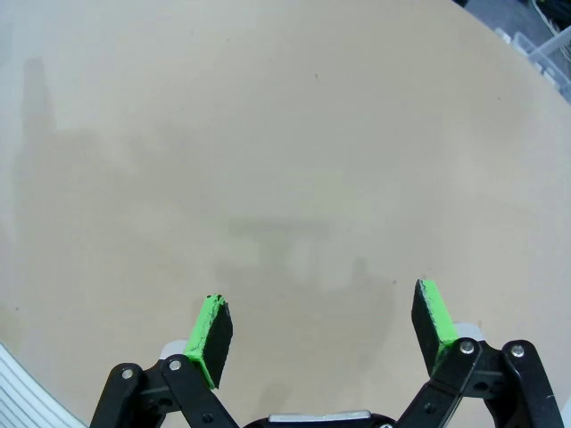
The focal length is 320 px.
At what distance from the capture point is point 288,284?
0.818ft

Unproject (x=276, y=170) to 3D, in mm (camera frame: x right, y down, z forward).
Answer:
(-8, -40, 257)

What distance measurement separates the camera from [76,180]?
0.245 m

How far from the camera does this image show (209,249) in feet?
0.811

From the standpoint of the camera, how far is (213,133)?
0.841 feet

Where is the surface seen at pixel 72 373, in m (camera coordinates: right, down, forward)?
(-0.197, 0.141, 0.228)

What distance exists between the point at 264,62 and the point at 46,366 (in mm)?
354

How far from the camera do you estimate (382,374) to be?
0.814 ft

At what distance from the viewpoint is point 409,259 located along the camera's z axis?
0.258 metres

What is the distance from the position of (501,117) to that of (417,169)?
133 millimetres

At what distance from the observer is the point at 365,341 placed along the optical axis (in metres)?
0.250

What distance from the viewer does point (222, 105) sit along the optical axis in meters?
0.259

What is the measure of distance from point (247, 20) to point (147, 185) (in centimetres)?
18.3

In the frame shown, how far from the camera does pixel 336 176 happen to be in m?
0.260

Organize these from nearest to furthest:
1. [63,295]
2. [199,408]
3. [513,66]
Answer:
[199,408] → [63,295] → [513,66]

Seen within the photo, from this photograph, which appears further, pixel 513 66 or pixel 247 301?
pixel 513 66

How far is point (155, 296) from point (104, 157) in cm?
12.8

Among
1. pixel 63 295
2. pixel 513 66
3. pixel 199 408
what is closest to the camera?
pixel 199 408

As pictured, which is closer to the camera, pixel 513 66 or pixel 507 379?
pixel 507 379

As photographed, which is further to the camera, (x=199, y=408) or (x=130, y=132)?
(x=130, y=132)

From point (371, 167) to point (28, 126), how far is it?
0.341 metres

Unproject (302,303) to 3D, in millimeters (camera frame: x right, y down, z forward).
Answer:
(13, 66, 249)

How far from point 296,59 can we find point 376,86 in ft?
0.251
